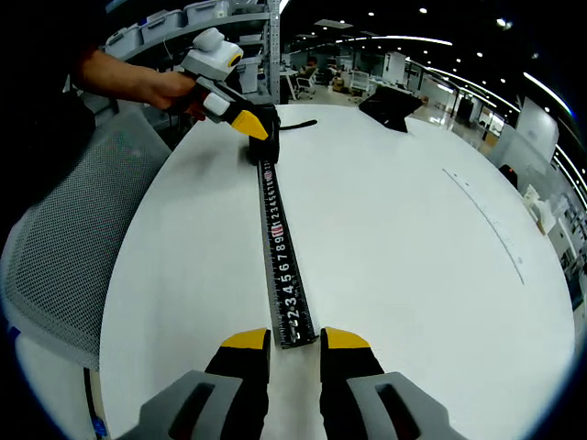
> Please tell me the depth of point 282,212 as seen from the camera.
Maybe 20.0 cm.
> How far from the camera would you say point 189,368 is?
Depth: 10.7 cm.
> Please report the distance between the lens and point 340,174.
It's 26.7 cm away.
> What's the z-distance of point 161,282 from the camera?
It's about 15.3 cm away.
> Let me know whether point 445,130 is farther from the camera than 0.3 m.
yes
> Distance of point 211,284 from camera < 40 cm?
yes
